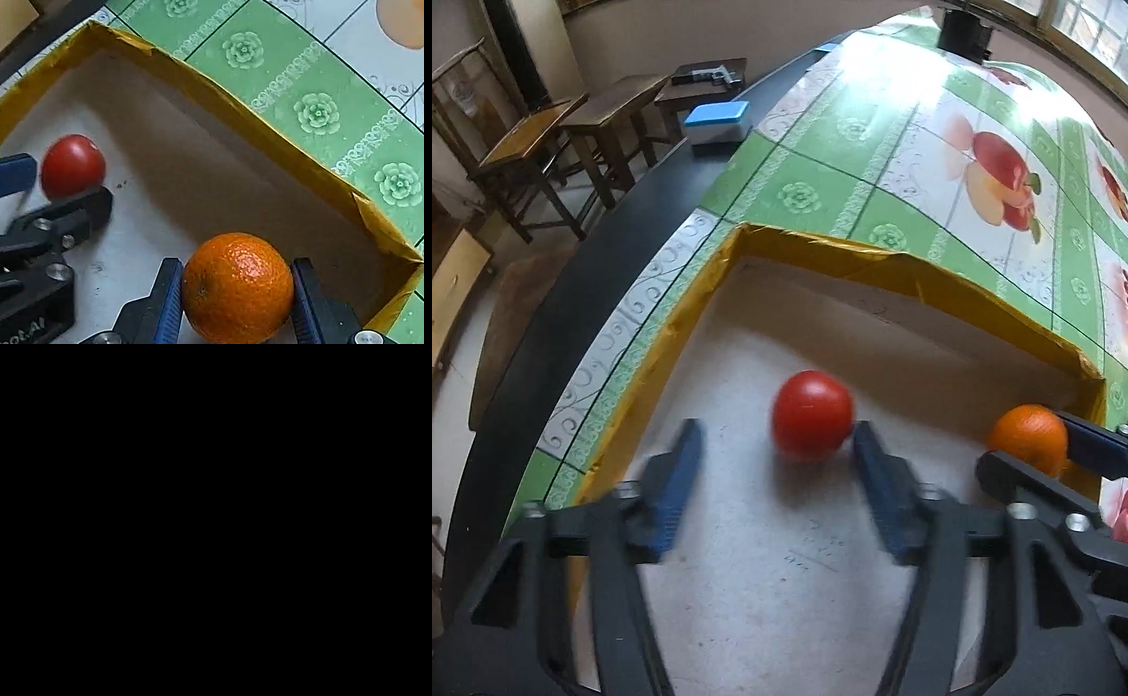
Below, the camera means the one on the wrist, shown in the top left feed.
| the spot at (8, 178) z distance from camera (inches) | 6 |
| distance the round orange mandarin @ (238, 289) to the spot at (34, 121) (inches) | 6 |
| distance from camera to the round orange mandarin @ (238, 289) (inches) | 4 |
